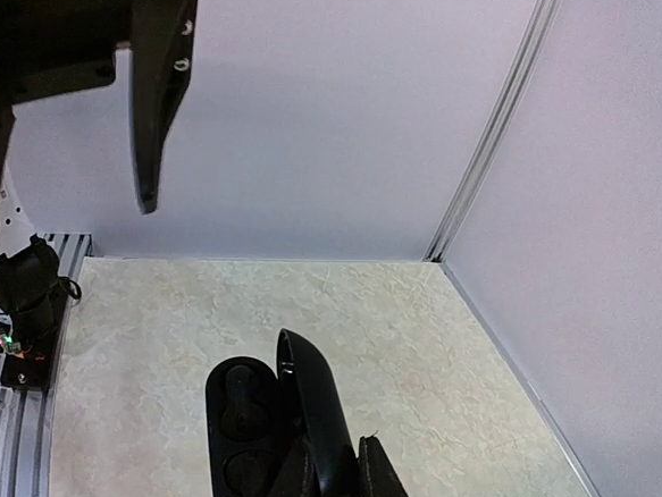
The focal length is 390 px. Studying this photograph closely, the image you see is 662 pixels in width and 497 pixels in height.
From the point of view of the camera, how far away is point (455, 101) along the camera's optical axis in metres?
0.657

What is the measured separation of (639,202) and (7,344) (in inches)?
34.40

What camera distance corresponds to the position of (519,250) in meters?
0.665

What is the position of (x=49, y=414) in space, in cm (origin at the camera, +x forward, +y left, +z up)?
(34.1, 33.0, -19.3)

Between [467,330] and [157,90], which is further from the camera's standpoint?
[467,330]

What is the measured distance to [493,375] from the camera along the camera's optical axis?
23.54 inches

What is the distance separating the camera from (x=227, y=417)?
0.105 meters

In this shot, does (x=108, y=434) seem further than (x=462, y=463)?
No

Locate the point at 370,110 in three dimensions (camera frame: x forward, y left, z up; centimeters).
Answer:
(62.3, -6.7, 23.2)

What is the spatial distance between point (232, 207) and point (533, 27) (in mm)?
653

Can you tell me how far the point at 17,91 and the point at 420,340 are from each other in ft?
2.035

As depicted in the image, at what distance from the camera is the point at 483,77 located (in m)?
0.639

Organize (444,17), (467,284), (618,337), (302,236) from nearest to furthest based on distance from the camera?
1. (618,337)
2. (444,17)
3. (302,236)
4. (467,284)

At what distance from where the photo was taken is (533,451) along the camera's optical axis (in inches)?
18.90

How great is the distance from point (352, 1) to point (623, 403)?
72.9 cm

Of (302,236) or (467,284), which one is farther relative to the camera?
(467,284)

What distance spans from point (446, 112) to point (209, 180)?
0.441 metres

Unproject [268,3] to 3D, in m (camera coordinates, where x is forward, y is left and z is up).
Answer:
(0.466, 0.087, 0.343)

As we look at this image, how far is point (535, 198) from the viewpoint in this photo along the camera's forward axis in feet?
2.075

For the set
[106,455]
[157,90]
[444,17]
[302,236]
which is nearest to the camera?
[157,90]

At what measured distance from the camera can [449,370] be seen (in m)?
0.583

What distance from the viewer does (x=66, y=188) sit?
1.763ft

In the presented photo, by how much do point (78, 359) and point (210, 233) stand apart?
333 mm
